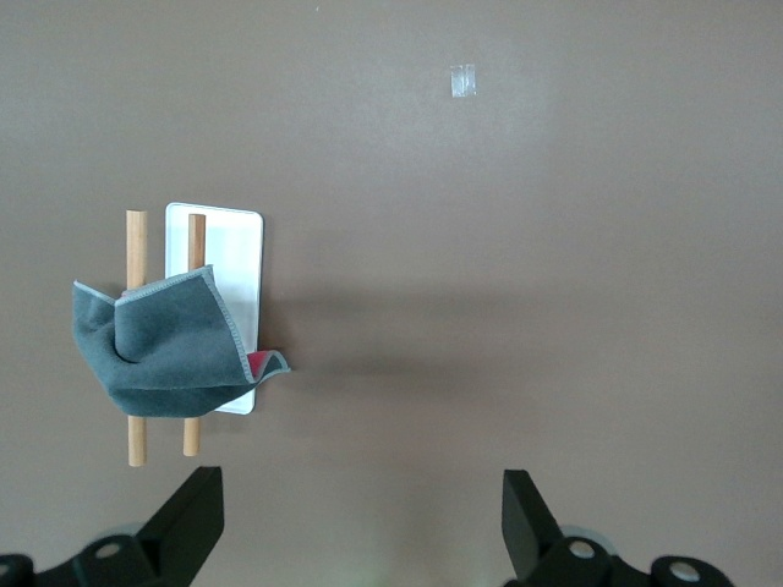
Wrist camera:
[request] The small white tray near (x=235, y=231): how far above or below the gripper axis, as the wrist camera sees it?
(A) down: 0.104m
(B) up: 0.104m
[reply] B
[request] Work out how far the small white tray is from the camera's viewpoint.
(A) 0.525m
(B) 1.132m
(C) 0.243m
(D) 2.441m
[reply] A
[request] How far the fingers are from the soft dark grey cloth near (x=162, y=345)?
(A) 0.130m
(B) 0.205m
(C) 0.323m
(D) 0.510m
[reply] C
